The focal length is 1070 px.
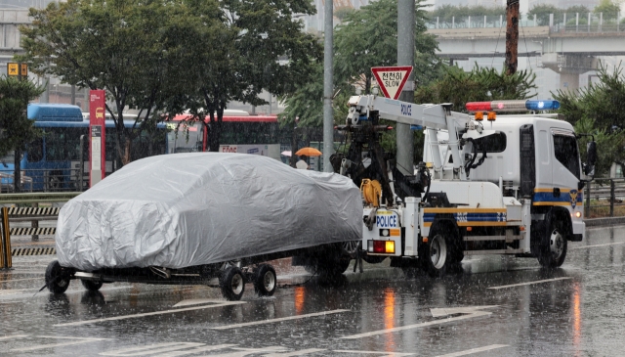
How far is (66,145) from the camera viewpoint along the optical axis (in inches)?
1898

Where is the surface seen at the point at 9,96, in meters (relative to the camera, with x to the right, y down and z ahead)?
(-10.64, -2.88, 37.62)

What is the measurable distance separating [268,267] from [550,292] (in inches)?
159

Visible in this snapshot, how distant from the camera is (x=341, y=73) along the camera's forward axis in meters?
53.5

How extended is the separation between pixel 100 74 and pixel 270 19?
835 centimetres

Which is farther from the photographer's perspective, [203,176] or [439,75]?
[439,75]

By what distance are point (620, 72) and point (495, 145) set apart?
86.9 feet

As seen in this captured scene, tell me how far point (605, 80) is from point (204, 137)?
1991cm

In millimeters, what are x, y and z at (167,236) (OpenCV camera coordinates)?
(-1703, 677, 12594)

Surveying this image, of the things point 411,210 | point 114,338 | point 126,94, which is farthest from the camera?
point 126,94

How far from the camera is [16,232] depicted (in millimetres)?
19125

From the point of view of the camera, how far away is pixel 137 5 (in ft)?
137

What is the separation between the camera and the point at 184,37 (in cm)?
4241

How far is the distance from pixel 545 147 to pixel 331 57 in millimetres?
5979

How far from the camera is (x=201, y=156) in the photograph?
47.3 ft

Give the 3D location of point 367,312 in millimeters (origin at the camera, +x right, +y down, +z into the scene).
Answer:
(646, 1566, 12555)

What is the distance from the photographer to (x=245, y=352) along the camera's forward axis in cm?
953

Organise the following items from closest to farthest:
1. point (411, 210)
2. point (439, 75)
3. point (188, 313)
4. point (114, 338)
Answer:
1. point (114, 338)
2. point (188, 313)
3. point (411, 210)
4. point (439, 75)

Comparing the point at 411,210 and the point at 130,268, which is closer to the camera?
the point at 130,268

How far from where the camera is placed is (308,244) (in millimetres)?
14484

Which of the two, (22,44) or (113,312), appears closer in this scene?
(113,312)

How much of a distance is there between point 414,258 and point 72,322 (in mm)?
6488

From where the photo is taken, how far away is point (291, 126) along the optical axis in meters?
56.1
